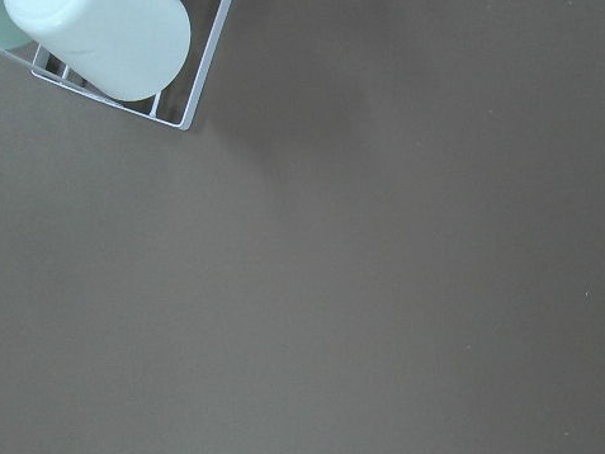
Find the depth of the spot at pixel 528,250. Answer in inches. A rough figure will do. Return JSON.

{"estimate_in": 16}

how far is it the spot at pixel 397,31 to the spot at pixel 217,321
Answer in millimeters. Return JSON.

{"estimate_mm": 255}

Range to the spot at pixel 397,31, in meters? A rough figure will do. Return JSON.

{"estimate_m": 0.43}

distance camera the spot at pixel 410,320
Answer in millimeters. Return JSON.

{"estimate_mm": 429}

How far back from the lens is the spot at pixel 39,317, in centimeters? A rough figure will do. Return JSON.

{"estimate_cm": 48}

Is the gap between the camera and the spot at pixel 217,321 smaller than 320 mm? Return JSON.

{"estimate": false}

